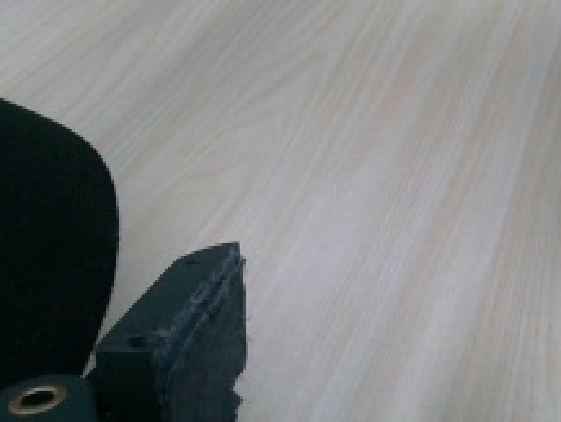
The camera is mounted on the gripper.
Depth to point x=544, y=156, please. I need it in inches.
9.9 inches
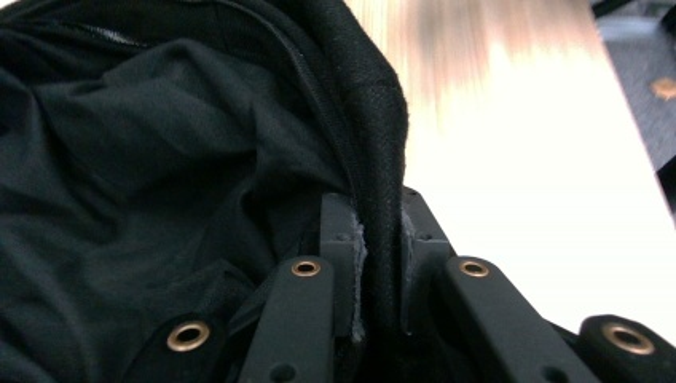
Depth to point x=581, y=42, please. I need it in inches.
8.4 inches
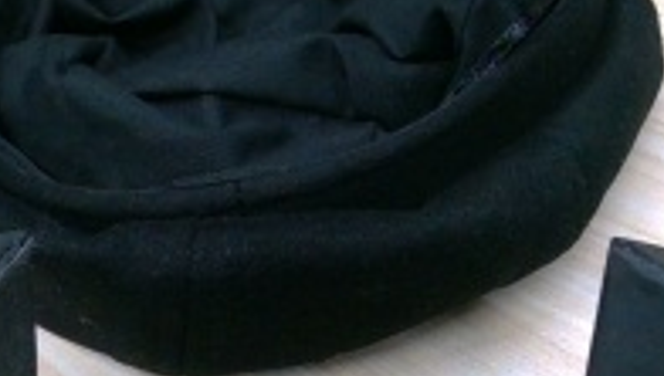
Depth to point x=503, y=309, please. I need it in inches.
7.3 inches
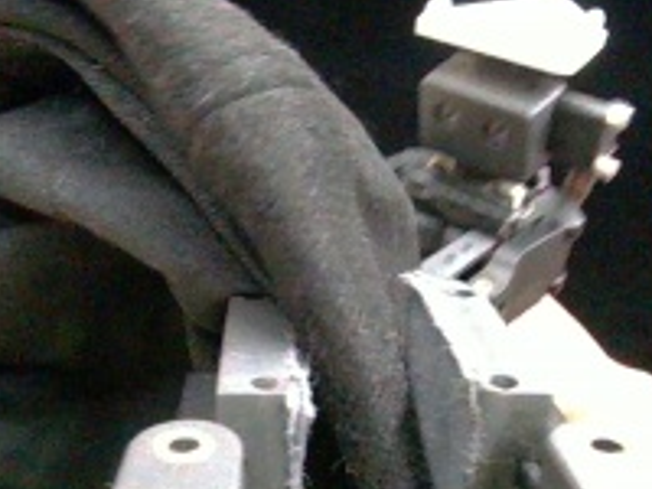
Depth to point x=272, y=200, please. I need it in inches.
3.7 inches
